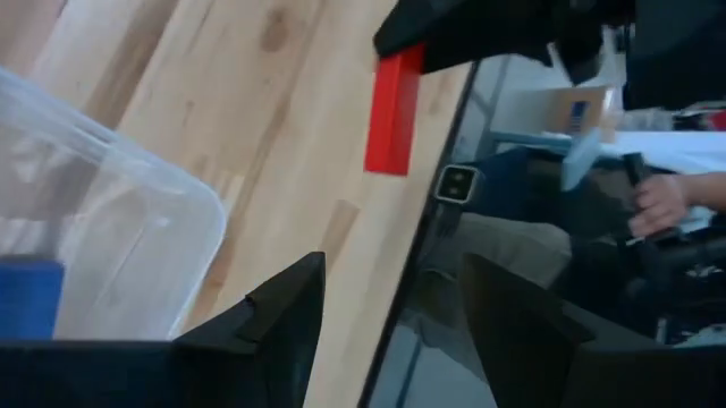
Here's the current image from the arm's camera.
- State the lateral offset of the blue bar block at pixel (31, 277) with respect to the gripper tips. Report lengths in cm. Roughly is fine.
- Left by 18 centimeters
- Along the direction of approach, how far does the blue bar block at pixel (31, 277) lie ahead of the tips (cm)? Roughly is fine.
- 6 centimeters
